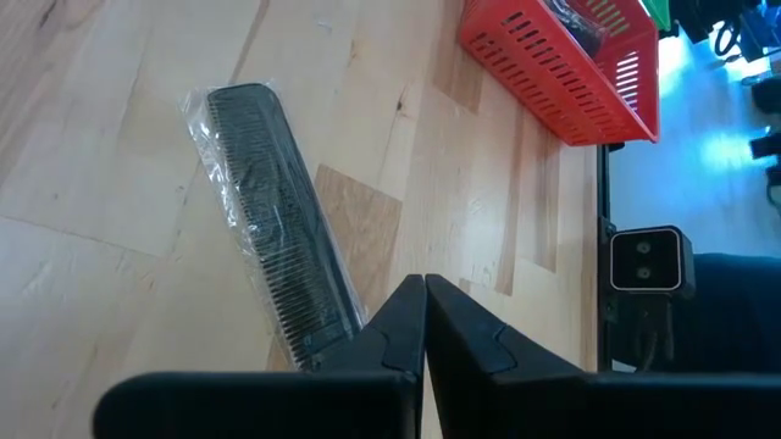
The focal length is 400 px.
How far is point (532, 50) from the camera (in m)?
0.222
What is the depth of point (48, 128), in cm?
11.6
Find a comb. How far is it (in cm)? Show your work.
Pixel: (310, 292)
Opposite edges: (249, 235), (320, 210)
Apparent span = sqrt((320 - 249)^2 + (235 - 210)^2) = 75 px
Physical span ≈ 3.0 cm
Depth = focal length * physical span / apparent span = 400 * 3.0 / 75 = 16.0 cm
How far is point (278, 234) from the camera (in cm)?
15.2
